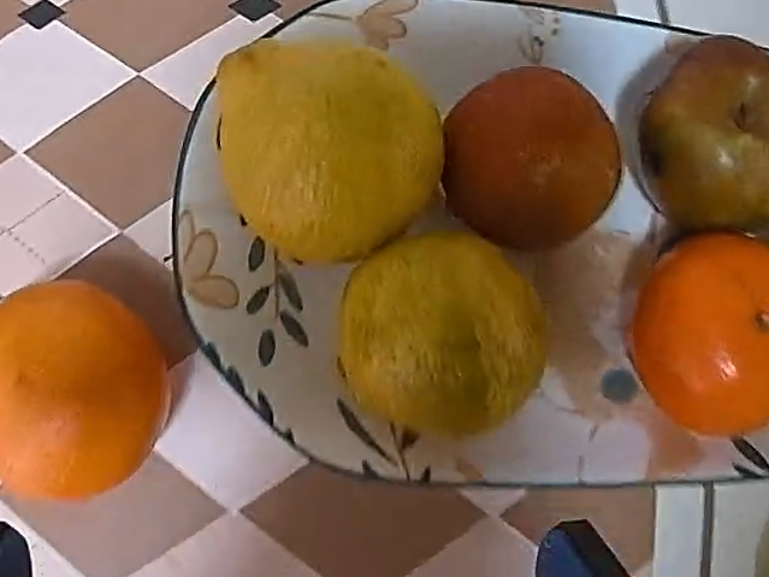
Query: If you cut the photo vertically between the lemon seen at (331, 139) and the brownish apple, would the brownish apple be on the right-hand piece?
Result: Yes
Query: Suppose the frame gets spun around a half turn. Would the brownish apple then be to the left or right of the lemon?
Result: Left
